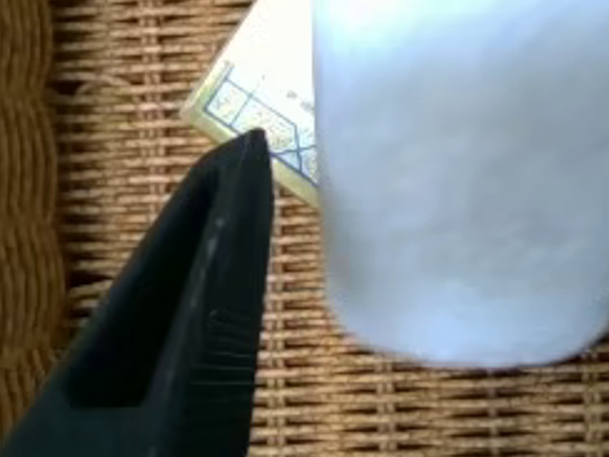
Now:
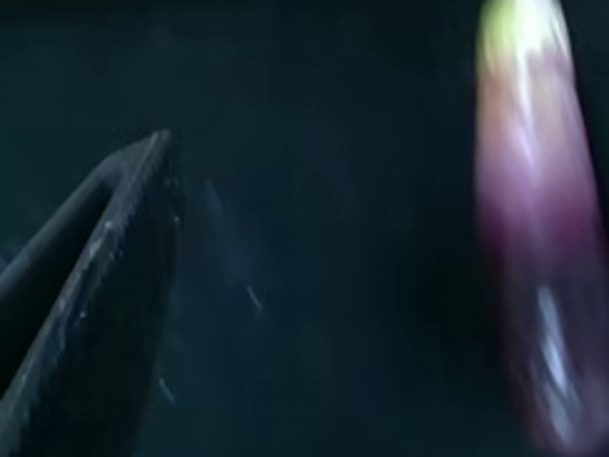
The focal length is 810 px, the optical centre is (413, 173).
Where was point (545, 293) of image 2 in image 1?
out of view
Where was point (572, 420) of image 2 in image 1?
out of view
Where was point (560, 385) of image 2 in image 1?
out of view
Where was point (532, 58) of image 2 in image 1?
out of view
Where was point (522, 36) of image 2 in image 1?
out of view
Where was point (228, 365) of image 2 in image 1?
out of view
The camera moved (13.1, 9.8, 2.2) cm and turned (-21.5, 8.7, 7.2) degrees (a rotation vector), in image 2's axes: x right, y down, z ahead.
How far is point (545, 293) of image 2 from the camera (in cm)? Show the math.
In image 1: out of view, so can't triangulate
Depth ≈ 24.9 cm
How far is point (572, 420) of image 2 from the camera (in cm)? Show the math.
In image 1: out of view, so can't triangulate
Depth ≈ 26.5 cm
